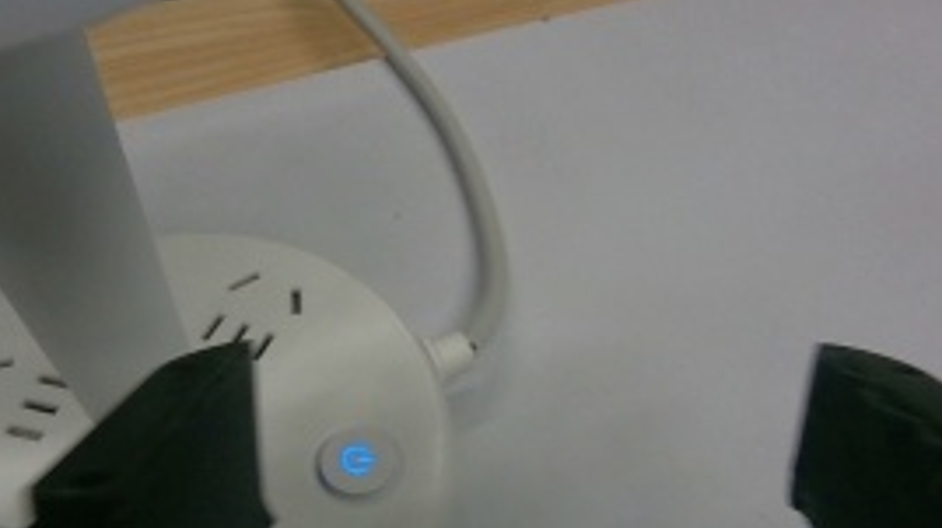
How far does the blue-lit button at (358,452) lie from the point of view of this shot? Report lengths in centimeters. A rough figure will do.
16 centimeters

